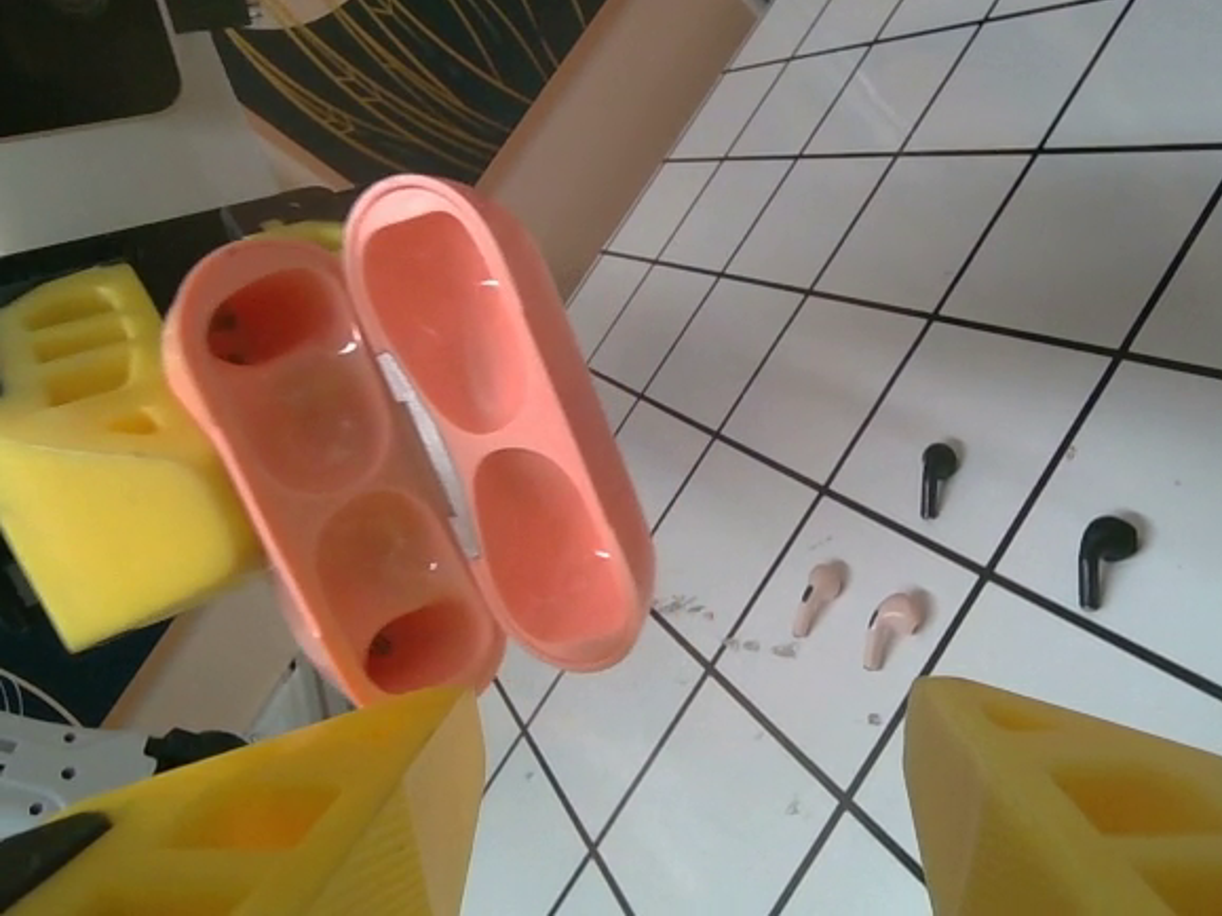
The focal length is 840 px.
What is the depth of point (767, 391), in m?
0.471
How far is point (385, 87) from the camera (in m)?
0.697
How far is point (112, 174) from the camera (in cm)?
14.2
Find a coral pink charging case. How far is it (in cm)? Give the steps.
Location: (279, 334)
Opposite edges: (256, 523), (589, 384)
Span in the image = sqrt((589 - 256)^2 + (523 - 384)^2) = 361 px
Real span: about 4.0 cm
Depth = focal length * real span / span in the image = 840 * 4.0 / 361 = 9.3 cm
